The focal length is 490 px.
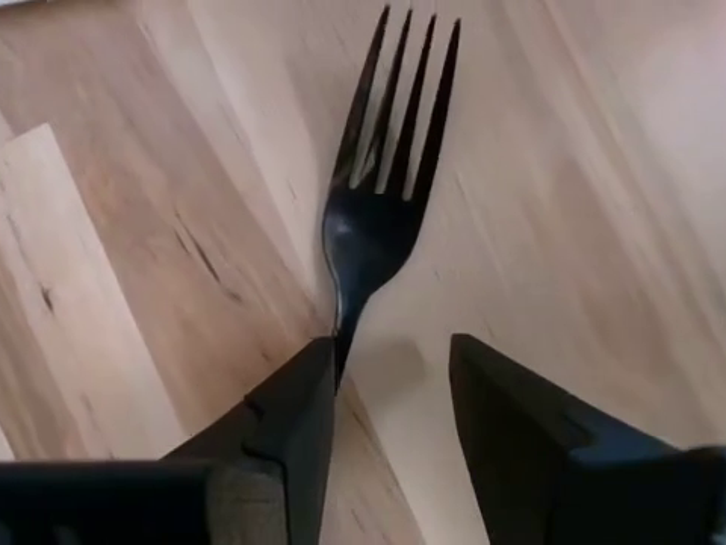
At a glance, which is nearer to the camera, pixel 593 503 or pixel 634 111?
pixel 593 503

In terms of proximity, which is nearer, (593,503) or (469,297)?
(593,503)

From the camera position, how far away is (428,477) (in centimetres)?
11.7

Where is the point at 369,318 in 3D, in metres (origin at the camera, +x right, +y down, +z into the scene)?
(0.001, 0.011, 0.117)

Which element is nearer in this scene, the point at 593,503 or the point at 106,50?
the point at 593,503

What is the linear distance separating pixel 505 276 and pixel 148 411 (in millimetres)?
92

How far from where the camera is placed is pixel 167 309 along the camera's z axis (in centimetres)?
11.8

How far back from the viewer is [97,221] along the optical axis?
0.386ft

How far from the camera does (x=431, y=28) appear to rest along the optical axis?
0.373 ft

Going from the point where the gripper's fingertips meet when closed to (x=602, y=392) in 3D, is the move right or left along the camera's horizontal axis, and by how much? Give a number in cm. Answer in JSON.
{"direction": "right", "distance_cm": 4.9}

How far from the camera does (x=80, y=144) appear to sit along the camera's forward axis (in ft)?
0.385

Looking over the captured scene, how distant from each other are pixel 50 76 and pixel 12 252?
0.044 metres

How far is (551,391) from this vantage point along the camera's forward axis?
0.256ft

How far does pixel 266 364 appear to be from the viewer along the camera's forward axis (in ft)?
0.385

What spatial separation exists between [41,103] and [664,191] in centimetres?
15.1

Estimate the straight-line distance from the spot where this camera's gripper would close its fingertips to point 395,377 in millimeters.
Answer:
10

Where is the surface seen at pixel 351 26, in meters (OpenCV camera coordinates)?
(-0.003, -0.058, 0.115)

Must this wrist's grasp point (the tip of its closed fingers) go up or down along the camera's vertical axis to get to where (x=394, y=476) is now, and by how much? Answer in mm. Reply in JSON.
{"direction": "down", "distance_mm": 30}

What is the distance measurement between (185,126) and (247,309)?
0.047 m

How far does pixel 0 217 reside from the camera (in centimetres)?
11.8

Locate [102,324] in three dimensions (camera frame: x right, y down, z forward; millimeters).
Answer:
(-64, 13, 118)

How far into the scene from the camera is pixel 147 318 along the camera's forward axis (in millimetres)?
118

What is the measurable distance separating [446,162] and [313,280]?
42 millimetres

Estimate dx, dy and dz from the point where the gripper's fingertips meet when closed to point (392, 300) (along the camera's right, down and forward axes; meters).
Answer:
(0.000, -0.012, 0.007)

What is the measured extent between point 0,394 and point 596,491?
134 millimetres
